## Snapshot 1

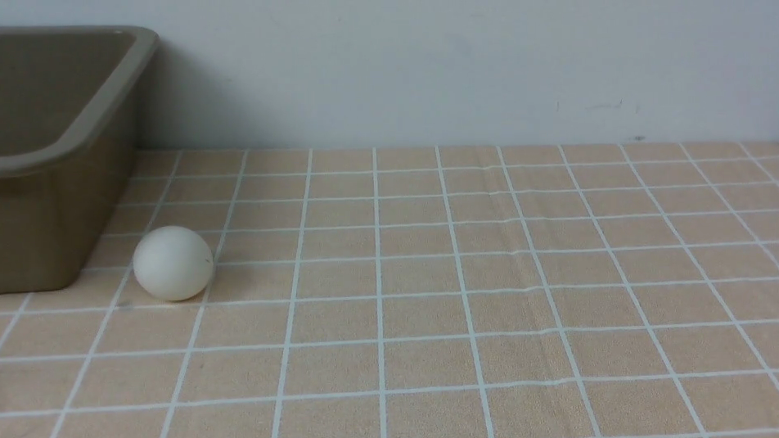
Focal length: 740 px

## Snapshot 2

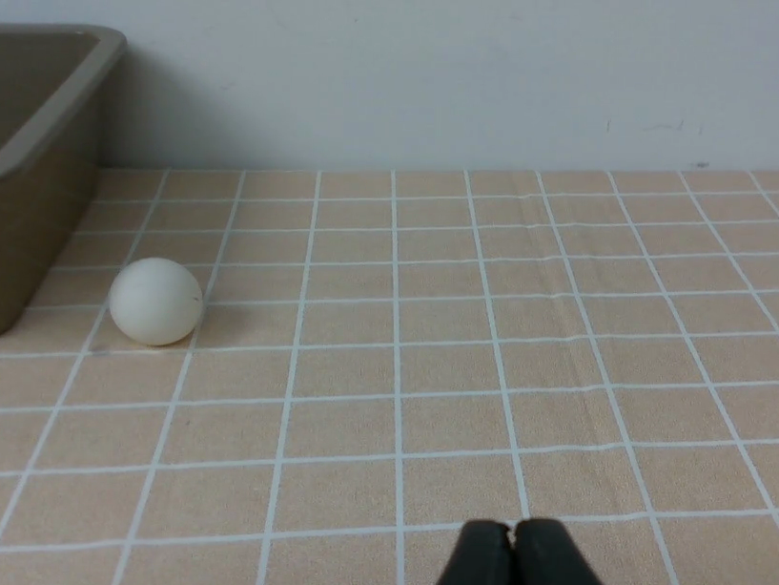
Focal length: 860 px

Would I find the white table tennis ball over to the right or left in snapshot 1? left
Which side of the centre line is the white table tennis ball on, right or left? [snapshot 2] left
